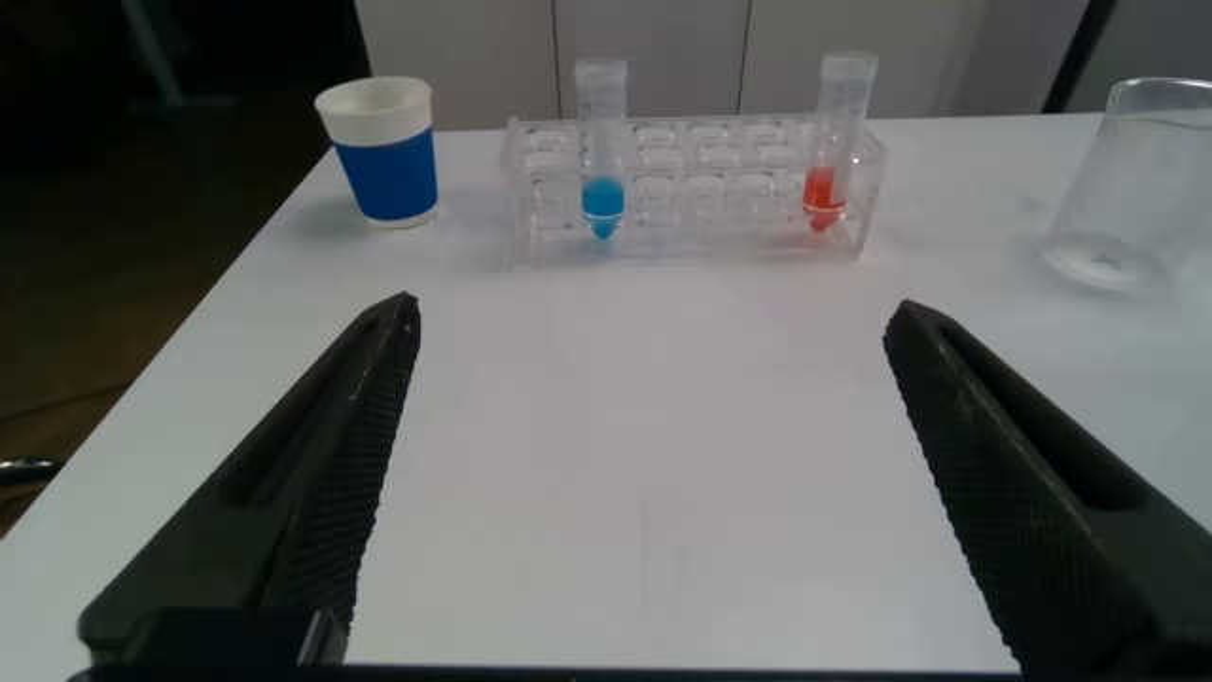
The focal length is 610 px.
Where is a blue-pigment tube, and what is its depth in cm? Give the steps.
Position in the image: (601, 171)
Edge pixels: (601, 59), (601, 239)
Size in pixels = 239 - 59 = 180 px
Physical size ≈ 11.1 cm
Depth = focal length × physical size / size in pixels = 610 × 11.1 / 180 = 37.6 cm
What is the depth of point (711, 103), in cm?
134.7
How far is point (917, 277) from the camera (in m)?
0.40
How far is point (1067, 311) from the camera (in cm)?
36.5
